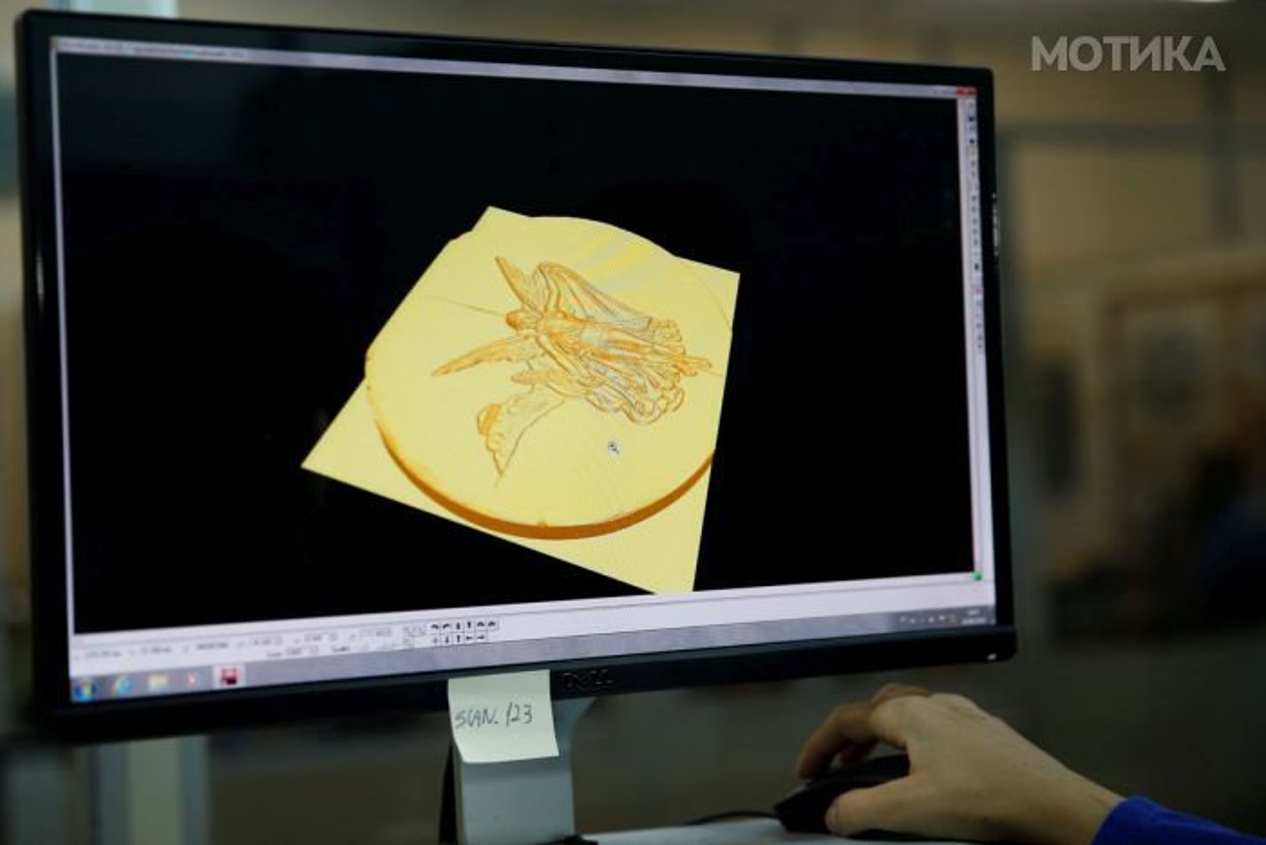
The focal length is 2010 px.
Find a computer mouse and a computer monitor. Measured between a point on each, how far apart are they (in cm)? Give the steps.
Computer mouse: at (834, 786), depth ≈ 112.1 cm
Computer monitor: at (496, 368), depth ≈ 106.3 cm
Offset across the image ≈ 29.6 cm
Depth offset = 112.1 - 106.3 = 5.8 cm
Distance = √(offset across the image² + depth offset²) = √(29.6² + 5.8²) = 30.2 cm
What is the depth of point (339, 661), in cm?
102.9
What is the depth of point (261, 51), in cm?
103.4
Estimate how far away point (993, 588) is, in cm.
116.9
